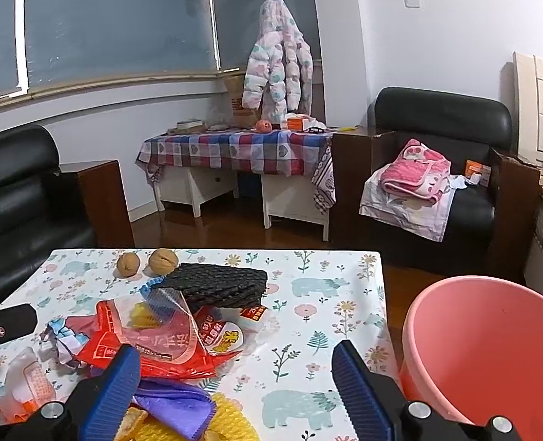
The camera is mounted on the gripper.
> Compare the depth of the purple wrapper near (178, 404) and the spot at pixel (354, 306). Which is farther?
the spot at pixel (354, 306)
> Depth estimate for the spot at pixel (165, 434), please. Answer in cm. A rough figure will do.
17 cm
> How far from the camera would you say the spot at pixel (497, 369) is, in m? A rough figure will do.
0.29 m
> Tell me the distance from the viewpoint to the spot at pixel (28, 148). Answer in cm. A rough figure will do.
118 cm
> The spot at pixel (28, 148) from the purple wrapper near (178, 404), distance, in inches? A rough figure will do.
62 in
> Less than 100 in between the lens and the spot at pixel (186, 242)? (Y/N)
Y
